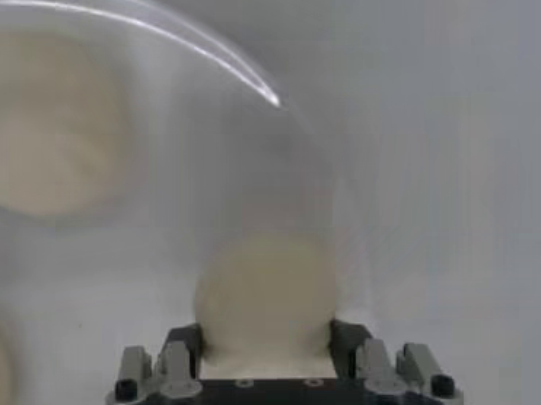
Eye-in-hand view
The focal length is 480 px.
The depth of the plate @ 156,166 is 237 millimetres.
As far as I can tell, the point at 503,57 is 311 millimetres from the camera.
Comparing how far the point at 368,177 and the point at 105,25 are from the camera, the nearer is the point at 105,25.
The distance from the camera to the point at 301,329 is 224 millimetres.
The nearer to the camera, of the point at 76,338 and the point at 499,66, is the point at 76,338.
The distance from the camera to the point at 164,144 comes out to 237 millimetres.
